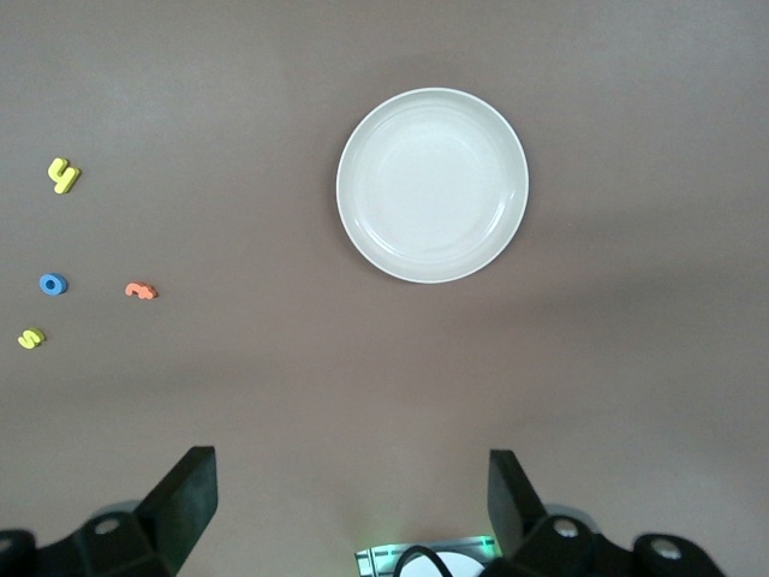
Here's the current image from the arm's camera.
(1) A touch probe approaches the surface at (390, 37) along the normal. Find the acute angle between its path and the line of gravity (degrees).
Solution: 0°
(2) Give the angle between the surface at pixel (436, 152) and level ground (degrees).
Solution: 1°
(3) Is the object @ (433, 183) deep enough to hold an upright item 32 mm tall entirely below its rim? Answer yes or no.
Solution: no
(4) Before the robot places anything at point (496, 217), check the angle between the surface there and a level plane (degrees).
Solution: 23°
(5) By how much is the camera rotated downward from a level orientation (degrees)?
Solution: 73°
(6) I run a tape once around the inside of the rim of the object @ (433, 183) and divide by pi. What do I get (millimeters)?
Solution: 187 mm
